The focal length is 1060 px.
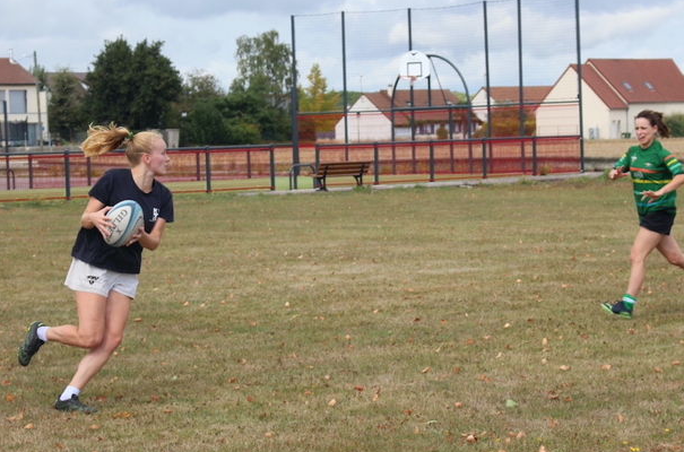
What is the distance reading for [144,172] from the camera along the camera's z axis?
664 cm

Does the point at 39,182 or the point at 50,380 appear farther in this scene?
the point at 39,182

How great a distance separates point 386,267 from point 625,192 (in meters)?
14.2

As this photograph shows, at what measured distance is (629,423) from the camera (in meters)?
6.06

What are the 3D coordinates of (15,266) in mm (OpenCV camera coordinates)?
(-4297, 528, 13924)

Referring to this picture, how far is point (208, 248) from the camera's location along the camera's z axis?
52.0ft

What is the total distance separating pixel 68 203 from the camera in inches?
1042

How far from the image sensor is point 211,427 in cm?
620

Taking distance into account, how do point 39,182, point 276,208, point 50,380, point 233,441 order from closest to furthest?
1. point 233,441
2. point 50,380
3. point 276,208
4. point 39,182

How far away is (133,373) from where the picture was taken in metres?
7.75

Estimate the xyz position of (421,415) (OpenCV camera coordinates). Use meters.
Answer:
(0.48, 1.14, 6.36)

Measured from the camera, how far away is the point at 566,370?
744 centimetres

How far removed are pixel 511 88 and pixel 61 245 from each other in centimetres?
2164

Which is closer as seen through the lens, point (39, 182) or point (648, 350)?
point (648, 350)

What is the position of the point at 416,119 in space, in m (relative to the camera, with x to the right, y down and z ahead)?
(2.52, -3.61, 35.71)

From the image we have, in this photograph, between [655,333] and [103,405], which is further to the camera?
[655,333]

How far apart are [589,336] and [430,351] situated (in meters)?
1.41

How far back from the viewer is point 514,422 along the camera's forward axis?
242 inches

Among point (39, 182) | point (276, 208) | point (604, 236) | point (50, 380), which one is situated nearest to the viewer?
point (50, 380)

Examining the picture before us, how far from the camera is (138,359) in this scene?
8209 millimetres

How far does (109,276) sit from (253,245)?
9450 mm

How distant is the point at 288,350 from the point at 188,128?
70.4 meters

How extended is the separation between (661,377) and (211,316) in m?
4.46
